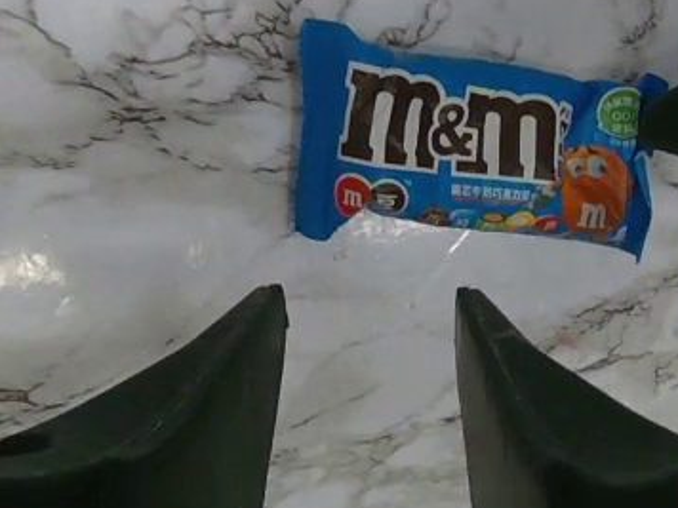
Measured from the camera, the closer of the spot at pixel (258,206) and the spot at pixel (239,332) is the spot at pixel (239,332).
Measured from the camera, the closer of the spot at pixel (63,257) and the spot at pixel (528,371) is the spot at pixel (528,371).
Measured from the camera, the closer of the spot at pixel (572,328) and the spot at pixel (164,164) is the spot at pixel (164,164).
